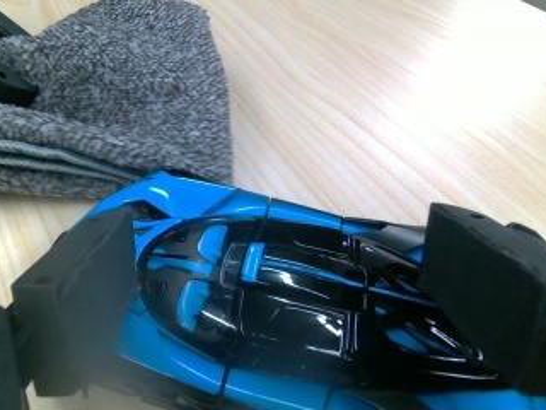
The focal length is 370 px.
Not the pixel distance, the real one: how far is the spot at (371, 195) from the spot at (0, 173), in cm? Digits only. 14.4
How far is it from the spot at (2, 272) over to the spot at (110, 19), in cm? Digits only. 10.9
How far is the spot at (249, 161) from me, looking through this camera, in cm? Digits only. 16.5
